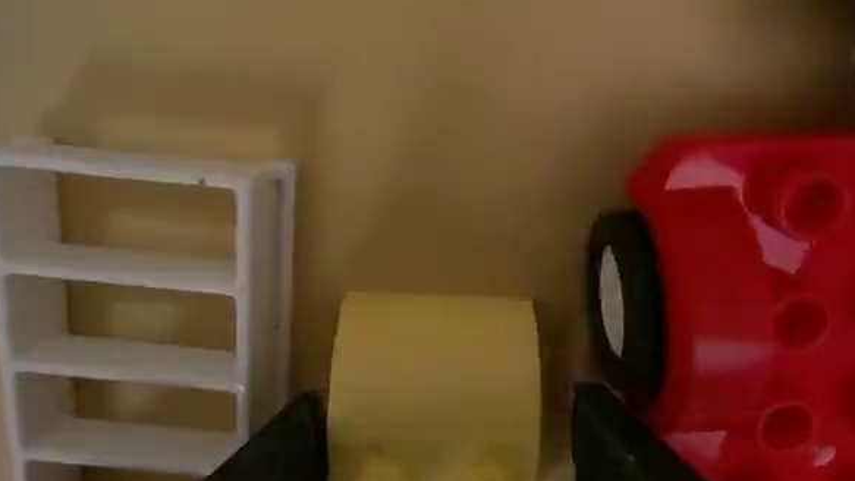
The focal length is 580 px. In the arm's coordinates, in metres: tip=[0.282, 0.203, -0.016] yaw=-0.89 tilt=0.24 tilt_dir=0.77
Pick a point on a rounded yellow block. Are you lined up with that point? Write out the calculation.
Rounded yellow block: at (433, 360)
Spot straight below the gripper: (452, 418)
Gap right in the picture ≈ -0.002 m
Gap up in the picture ≈ 0.015 m
Picture right, in the arm's axes = (cos(yaw), sin(yaw)) = (cos(-0.89), sin(-0.89)) = (0.629, -0.777)
Picture up, in the arm's axes = (-sin(yaw), cos(yaw)) = (0.777, 0.629)
Move = gap right × picture right + gap up × picture up = -0.002 × (0.629, -0.777) + 0.015 × (0.777, 0.629) = (0.010, 0.011) m
Target = tip + move = (0.282, 0.203) + (0.010, 0.011) = (0.292, 0.214) m
Distance to move = √(0.010² + 0.011²) = 0.015 m
Lined up (within 0.02 m)? 0.015 < 0.02, so yes
